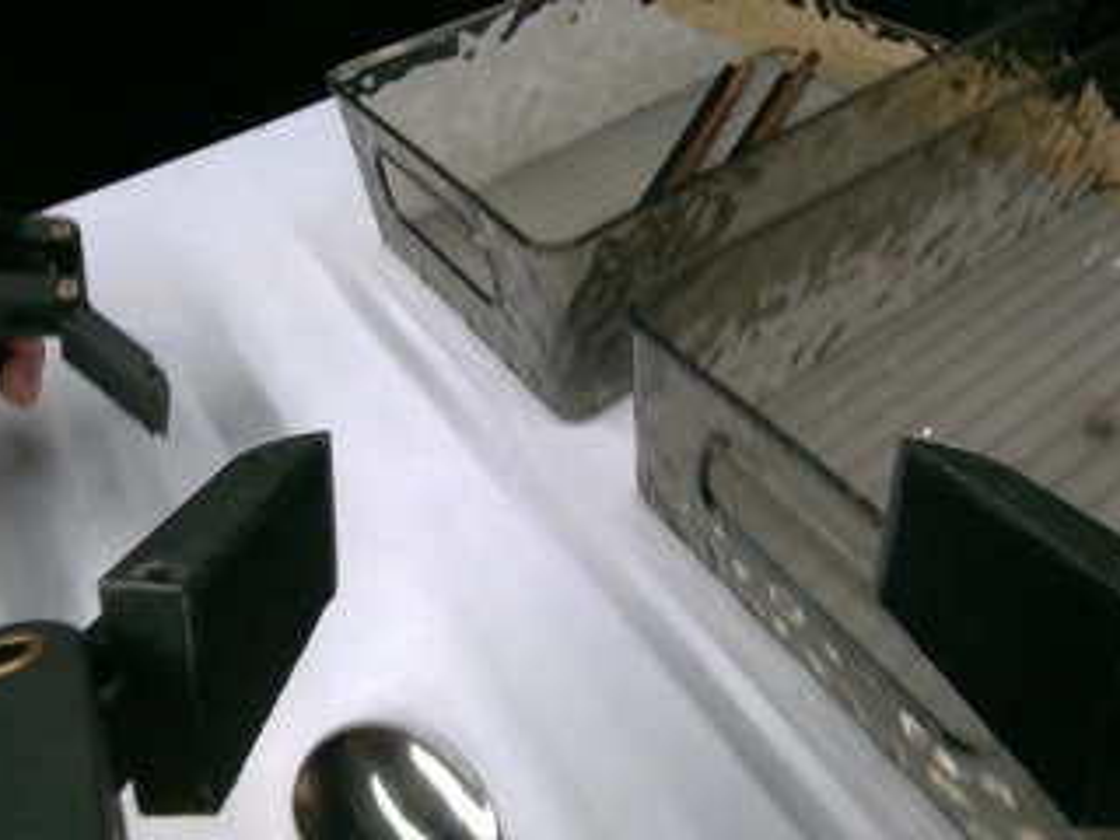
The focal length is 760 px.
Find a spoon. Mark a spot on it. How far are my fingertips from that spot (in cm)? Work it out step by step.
Where the fingertips would meet: pixel (591, 479), depth: about 11.2 cm
Spoon: pixel (386, 785), depth: about 18.5 cm
Forward = object depth - fingertip depth = 18.5 - 11.2 = 7.3 cm
Right of the fingertips: about -4.4 cm
Down from the fingertips: about 8.0 cm
Total distance = sqrt(forward^2 + right^2 + down^2) = sqrt(7.3^2 + (-4.4)^2 + 8.0^2) = 11.7 cm
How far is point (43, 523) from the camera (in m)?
0.268
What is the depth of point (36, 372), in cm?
23.4
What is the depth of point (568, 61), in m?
0.353
